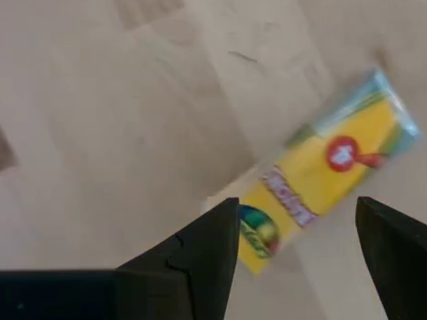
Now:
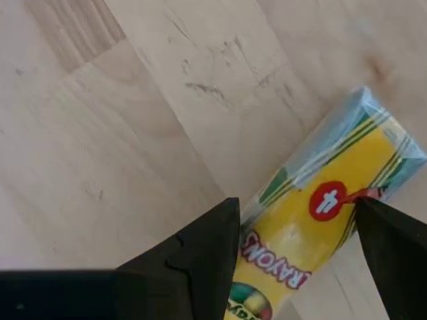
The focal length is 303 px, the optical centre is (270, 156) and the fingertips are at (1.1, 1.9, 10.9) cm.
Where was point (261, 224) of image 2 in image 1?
[280, 165]
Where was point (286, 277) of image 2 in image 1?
[296, 213]
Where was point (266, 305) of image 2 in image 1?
[275, 236]
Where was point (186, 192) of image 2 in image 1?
[217, 141]
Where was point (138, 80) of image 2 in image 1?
[189, 44]
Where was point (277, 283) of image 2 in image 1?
[288, 217]
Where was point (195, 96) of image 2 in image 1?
[236, 63]
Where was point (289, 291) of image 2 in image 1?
[296, 227]
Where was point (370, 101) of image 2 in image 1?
[380, 76]
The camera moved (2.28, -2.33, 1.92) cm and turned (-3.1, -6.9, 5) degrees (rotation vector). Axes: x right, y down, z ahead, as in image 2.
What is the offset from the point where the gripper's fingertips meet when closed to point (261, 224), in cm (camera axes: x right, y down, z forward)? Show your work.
In image 1: (280, 165)
Lens distortion: small
Corrected for the turn = (280, 165) rotated by (3.1, 6.9, -5) degrees = (317, 146)
Parallax in y = 146 - 224 = -78 px
Pixels from centre = 146 - 156 = -10 px
Depth = (focal length · move down - pixels from centre · move ahead) / parallax = (303 · (-2.33) - (-10) · 1.92) / (-78) = (-705.99 - (-19.2)) / (-78) = -686.79 / (-78) = 8.8 cm
Right of the camera = (x - centre x) · depth / focal length = (261 - 270) · 8.8 / 303 = -0.3 cm
Down from the camera = (y - centre y) · depth / focal length = (224 - 156) · 8.8 / 303 = 2.0 cm
From the fingertips = (right, down, depth) - fingertips = (-0.3, 2.0, 8.8) - (1.1, 1.9, 10.9) = (-1.4, 0.1, -2.1) cm
Between the fingers? yes
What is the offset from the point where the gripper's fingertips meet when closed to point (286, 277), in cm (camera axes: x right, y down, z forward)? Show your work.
In image 1: (296, 213)
Lens distortion: small
Corrected for the turn = (296, 213) rotated by (3.1, 6.9, -5) degrees = (337, 193)
Parallax in y = 193 - 277 = -84 px
Pixels from centre = 193 - 156 = 37 px
Depth = (focal length · move down - pixels from centre · move ahead) / parallax = (303 · (-2.33) - 37 · 1.92) / (-84) = (-705.99 - 71.04) / (-84) = -777.03 / (-84) = 9.3 cm
Right of the camera = (x - centre x) · depth / focal length = (286 - 270) · 9.3 / 303 = 0.5 cm
Down from the camera = (y - centre y) · depth / focal length = (277 - 156) · 9.3 / 303 = 3.7 cm
From the fingertips = (right, down, depth) - fingertips = (0.5, 3.7, 9.3) - (1.1, 1.9, 10.9) = (-0.6, 1.8, -1.6) cm
Between the fingers? maybe
